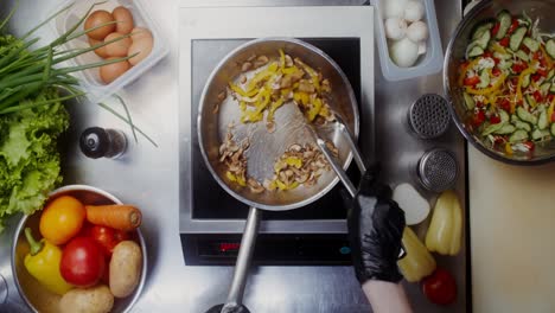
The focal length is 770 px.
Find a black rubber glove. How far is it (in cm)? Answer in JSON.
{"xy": [375, 230], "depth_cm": 116.0}
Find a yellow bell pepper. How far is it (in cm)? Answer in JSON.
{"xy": [45, 264], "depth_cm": 120.2}
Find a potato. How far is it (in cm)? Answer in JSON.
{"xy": [125, 268], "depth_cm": 119.3}
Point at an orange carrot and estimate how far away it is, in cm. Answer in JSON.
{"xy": [114, 216], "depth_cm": 119.9}
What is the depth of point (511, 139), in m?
1.253
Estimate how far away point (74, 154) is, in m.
1.312
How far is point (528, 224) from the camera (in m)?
1.252
